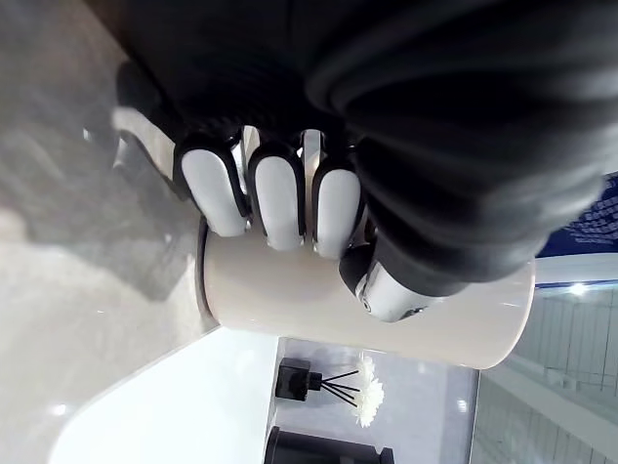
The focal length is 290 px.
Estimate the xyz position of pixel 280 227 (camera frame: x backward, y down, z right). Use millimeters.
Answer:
(-108, -2, -10)

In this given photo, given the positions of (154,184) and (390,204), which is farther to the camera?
(154,184)

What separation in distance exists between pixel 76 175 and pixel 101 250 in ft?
0.07

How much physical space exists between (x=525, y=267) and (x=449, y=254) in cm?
7.7

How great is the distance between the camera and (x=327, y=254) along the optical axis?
0.11 m

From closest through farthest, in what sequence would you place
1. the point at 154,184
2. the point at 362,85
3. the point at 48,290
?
1. the point at 362,85
2. the point at 48,290
3. the point at 154,184

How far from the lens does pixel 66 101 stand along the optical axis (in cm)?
7.5

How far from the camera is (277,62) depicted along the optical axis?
0.06 m

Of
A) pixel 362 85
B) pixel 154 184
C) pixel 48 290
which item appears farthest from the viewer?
pixel 154 184

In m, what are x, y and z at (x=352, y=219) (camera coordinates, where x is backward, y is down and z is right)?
(-0.099, -0.004, 0.015)

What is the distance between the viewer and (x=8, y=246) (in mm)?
68

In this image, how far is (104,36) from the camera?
0.08 m

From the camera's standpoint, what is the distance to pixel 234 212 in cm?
11.1

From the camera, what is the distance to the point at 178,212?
0.403 feet

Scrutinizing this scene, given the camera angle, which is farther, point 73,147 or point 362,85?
point 73,147

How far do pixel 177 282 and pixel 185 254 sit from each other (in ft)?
0.04

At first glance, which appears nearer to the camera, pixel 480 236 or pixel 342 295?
pixel 480 236

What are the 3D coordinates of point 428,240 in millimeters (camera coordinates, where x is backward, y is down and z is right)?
(-62, 2, 25)

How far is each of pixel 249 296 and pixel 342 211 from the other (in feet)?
0.23

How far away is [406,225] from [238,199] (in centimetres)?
6.5

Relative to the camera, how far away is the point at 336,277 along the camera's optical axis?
129 mm

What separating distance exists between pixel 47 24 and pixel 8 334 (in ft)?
0.22

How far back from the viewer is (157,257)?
114 millimetres
